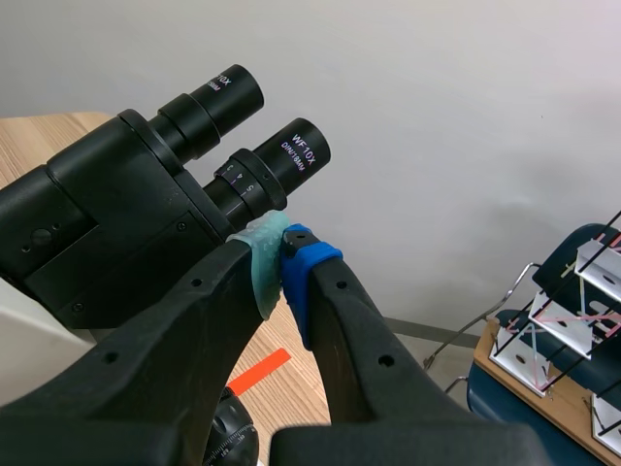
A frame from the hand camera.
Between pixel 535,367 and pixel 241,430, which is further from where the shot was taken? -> pixel 535,367
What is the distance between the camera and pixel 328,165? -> 114.3 centimeters
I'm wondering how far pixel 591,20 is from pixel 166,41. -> 100.2 centimeters
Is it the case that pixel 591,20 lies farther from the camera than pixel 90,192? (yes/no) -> yes
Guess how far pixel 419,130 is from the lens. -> 104.3 centimeters
